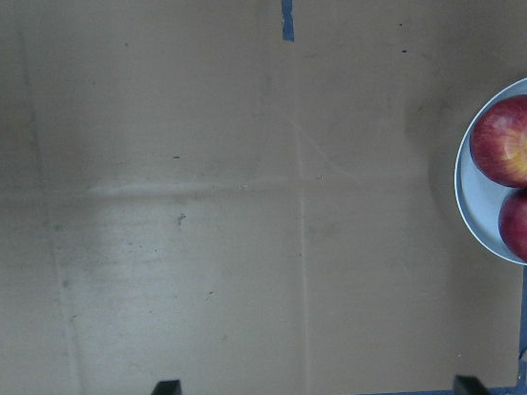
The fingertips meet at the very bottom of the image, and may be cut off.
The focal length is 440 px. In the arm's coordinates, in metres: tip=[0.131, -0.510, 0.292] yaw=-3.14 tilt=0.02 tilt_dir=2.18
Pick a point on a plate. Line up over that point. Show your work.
Plate: at (480, 197)
Spot straight below the gripper: (293, 253)
Gap right in the picture: about 0.184 m
Gap up in the picture: about 0.054 m
Picture right, in the arm's axes = (cos(yaw), sin(yaw)) = (cos(-3.14), sin(-3.14)) = (-1.000, -0.002)
Picture up, in the arm's axes = (-sin(yaw), cos(yaw)) = (0.002, -1.000)
Move = gap right * picture right + gap up * picture up = 0.184 * (-1.000, -0.002) + 0.054 * (0.002, -1.000) = (-0.184, -0.054) m
Goal = tip + move = (0.131, -0.510) + (-0.184, -0.054) = (-0.053, -0.564) m
Length of the move = sqrt((-0.184)^2 + (-0.054)^2) = 0.192 m
Already lined up (within 0.02 m)? 0.192 >= 0.02, so no
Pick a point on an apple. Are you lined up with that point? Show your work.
Apple: at (522, 137)
Spot straight below the gripper: (293, 253)
Gap right in the picture: about 0.187 m
Gap up in the picture: about 0.106 m
Picture right, in the arm's axes = (cos(yaw), sin(yaw)) = (cos(-3.14), sin(-3.14)) = (-1.000, -0.002)
Picture up, in the arm's axes = (-sin(yaw), cos(yaw)) = (0.002, -1.000)
Move = gap right * picture right + gap up * picture up = 0.187 * (-1.000, -0.002) + 0.106 * (0.002, -1.000) = (-0.187, -0.106) m
Goal = tip + move = (0.131, -0.510) + (-0.187, -0.106) = (-0.056, -0.616) m
Length of the move = sqrt((-0.187)^2 + (-0.106)^2) = 0.215 m
Lined up (within 0.02 m)? 0.215 >= 0.02, so no
